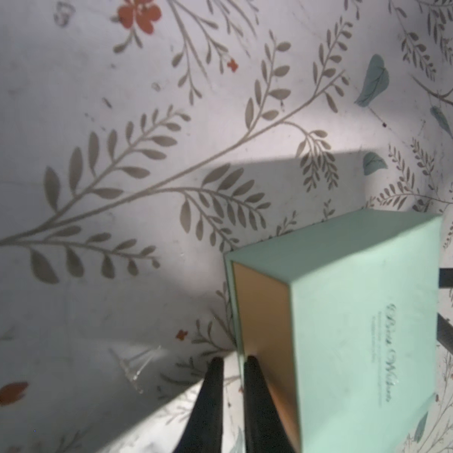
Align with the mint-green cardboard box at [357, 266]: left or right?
right

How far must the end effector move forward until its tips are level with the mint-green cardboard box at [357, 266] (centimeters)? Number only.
0.5

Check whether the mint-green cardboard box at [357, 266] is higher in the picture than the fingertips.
yes

